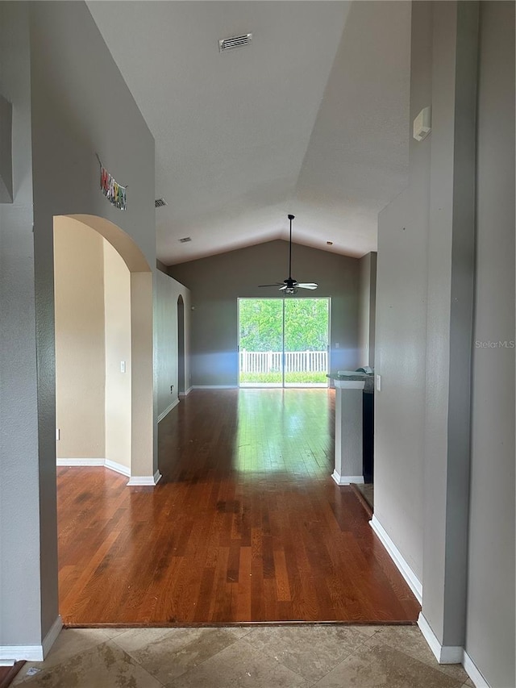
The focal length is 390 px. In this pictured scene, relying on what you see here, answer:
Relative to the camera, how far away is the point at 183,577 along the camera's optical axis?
7.26ft

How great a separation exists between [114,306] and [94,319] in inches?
11.4

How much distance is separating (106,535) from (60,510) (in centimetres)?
62

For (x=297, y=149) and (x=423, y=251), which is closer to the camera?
(x=423, y=251)

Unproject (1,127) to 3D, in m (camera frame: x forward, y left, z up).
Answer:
(1.47, 0.97, 0.82)

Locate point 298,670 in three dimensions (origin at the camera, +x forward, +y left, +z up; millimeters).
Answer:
(1600, -167, -1340)

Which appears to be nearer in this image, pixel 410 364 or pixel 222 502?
pixel 410 364

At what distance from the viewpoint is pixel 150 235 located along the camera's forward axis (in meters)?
3.50

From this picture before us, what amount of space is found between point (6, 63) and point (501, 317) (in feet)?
6.92

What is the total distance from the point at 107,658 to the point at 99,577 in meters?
0.61

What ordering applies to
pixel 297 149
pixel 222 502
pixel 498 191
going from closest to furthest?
pixel 498 191
pixel 222 502
pixel 297 149

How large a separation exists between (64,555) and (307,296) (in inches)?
314

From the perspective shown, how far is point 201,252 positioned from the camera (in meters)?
8.67

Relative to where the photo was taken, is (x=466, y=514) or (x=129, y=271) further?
(x=129, y=271)

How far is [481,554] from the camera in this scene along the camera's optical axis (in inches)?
58.9

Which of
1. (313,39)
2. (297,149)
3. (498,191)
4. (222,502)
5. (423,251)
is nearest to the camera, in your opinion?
(498,191)

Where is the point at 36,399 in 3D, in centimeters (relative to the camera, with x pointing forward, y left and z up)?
(162, 92, -23)

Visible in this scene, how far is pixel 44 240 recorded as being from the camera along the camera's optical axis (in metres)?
1.66

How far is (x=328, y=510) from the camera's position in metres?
3.07

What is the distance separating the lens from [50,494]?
5.68 feet

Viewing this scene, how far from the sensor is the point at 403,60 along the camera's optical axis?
9.12 feet

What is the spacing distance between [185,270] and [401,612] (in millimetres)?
8516

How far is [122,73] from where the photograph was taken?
2686mm
